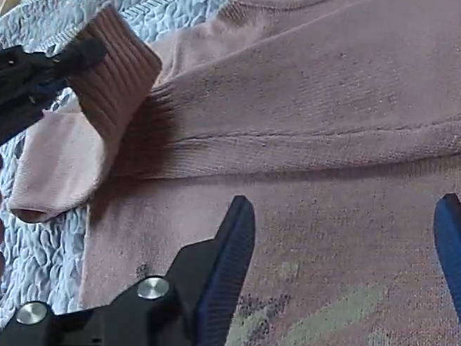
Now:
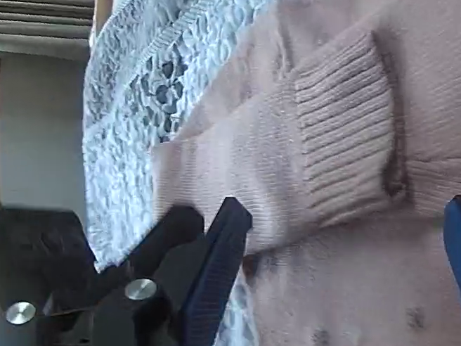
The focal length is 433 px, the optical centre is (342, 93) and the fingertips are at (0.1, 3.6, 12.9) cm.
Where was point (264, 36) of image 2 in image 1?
[163, 52]
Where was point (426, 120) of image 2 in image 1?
[264, 113]
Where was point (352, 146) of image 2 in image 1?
[209, 124]
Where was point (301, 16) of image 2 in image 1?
[196, 43]
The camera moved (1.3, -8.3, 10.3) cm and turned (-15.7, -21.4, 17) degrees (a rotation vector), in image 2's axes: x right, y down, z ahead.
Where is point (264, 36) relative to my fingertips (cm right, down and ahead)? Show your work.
In image 1: (163, 52)
Lens distortion: noticeable, but triangulation still works here
Corrected for the turn = (163, 52) rotated by (15.7, 21.4, -17) degrees = (307, -34)
Shift in y = -34 - 36 = -70 px
Pixels from centre = -34 - 93 = -127 px
Depth = (focal length * move down - pixels from centre * move ahead) / shift = (433 * (-8.3) - (-127) * 10.3) / (-70) = (-3593.9 - (-1308.1)) / (-70) = -2285.8 / (-70) = 32.7 cm
Right of the camera = (x - centre x) * depth / focal length = (264 - 342) * 32.7 / 433 = -5.9 cm
Down from the camera = (y - centre y) * depth / focal length = (36 - 93) * 32.7 / 433 = -4.3 cm
Offset = (right, down, depth) - fingertips = (-5.9, -4.3, 32.7) - (0.1, 3.6, 12.9) = (-6.0, -7.9, 19.8) cm
Between the fingers? no
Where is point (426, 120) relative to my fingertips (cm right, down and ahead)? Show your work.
In image 1: (264, 113)
Lens distortion: small
Corrected for the turn = (264, 113) rotated by (15.7, 21.4, -17) degrees = (418, -9)
Shift in y = -9 - 120 = -129 px
Pixels from centre = -9 - 93 = -102 px
Depth = (focal length * move down - pixels from centre * move ahead) / shift = (433 * (-8.3) - (-102) * 10.3) / (-129) = (-3593.9 - (-1050.6)) / (-129) = -2543.3 / (-129) = 19.7 cm
Right of the camera = (x - centre x) * depth / focal length = (426 - 342) * 19.7 / 433 = 3.8 cm
Down from the camera = (y - centre y) * depth / focal length = (120 - 93) * 19.7 / 433 = 1.2 cm
Offset = (right, down, depth) - fingertips = (3.8, 1.2, 19.7) - (0.1, 3.6, 12.9) = (3.7, -2.4, 6.8) cm
Between the fingers? no
